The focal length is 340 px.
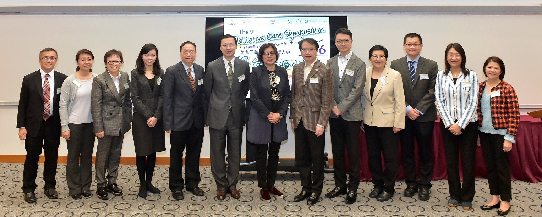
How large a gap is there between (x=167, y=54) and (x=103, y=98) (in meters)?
1.60

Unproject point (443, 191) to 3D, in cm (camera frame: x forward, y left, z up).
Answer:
(347, -178, -86)

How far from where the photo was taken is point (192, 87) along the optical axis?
3164 mm

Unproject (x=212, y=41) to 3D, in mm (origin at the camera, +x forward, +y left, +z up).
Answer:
(4438, 772, 886)

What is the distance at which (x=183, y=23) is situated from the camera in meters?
4.54

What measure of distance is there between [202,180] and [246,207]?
107cm

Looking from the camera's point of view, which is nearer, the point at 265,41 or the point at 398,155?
the point at 398,155

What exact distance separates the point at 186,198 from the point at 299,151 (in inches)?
46.9

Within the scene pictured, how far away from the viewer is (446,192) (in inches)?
136

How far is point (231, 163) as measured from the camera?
10.8 feet

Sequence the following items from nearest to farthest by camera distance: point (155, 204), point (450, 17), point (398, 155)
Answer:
point (155, 204) → point (398, 155) → point (450, 17)

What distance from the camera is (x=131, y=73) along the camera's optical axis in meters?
3.12

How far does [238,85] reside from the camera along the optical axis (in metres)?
3.16

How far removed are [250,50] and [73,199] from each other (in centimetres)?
262

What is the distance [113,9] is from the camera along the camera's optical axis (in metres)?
4.45

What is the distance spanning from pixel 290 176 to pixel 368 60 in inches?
74.7

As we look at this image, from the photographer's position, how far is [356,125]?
10.1 ft

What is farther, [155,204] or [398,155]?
[398,155]

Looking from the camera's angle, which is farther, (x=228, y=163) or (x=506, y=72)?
(x=506, y=72)

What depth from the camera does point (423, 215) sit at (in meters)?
2.86

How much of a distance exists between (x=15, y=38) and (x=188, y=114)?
322cm

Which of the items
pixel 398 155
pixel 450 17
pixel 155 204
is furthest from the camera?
pixel 450 17

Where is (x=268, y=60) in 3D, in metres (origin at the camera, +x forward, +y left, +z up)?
(3.03, 0.02, 0.44)
